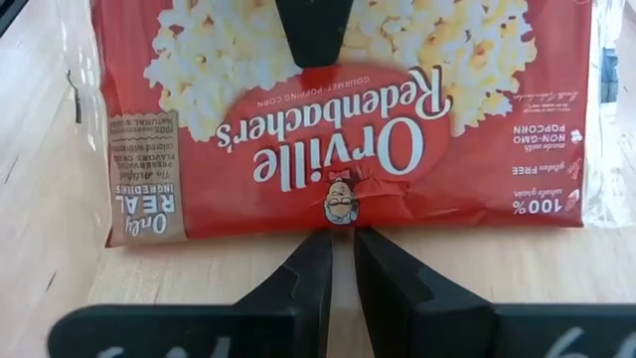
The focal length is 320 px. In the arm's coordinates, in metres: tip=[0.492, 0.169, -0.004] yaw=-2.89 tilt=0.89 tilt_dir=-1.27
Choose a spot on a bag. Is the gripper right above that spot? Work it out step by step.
Bag: at (342, 118)
Where the gripper would land: (347, 235)
Offset right in the picture ≈ -0.001 m
Offset up in the picture ≈ 0.025 m
Picture right, in the arm's axes = (cos(yaw), sin(yaw)) = (cos(-2.89), sin(-2.89)) = (-0.969, -0.249)
Picture up, in the arm's axes = (-sin(yaw), cos(yaw)) = (0.249, -0.969)
Move = offset right × picture right + offset up × picture up = -0.001 × (-0.969, -0.249) + 0.025 × (0.249, -0.969) = (0.007, -0.024) m
Goal = tip + move = (0.492, 0.169) + (0.007, -0.024) = (0.499, 0.145) m
Length of the move = √(0.007² + (-0.024)²) = 0.025 m
Lined up (within 0.02 m)? 0.025 ≥ 0.02, so no
